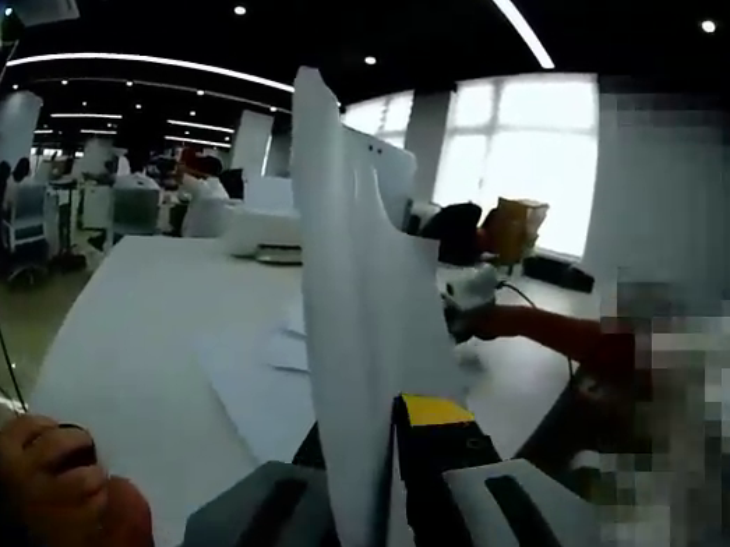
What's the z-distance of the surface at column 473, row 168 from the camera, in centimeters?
About 293.8 centimeters.

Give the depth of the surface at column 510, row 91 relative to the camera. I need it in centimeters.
The camera is 248.4 centimeters from the surface at column 510, row 91.

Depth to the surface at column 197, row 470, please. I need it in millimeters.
174 millimeters from the camera.

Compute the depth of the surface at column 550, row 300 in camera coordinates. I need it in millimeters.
Looks like 1052 millimeters.

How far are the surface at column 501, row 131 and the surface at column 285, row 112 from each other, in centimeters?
~401.7 centimeters

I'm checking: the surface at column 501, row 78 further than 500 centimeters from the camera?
No

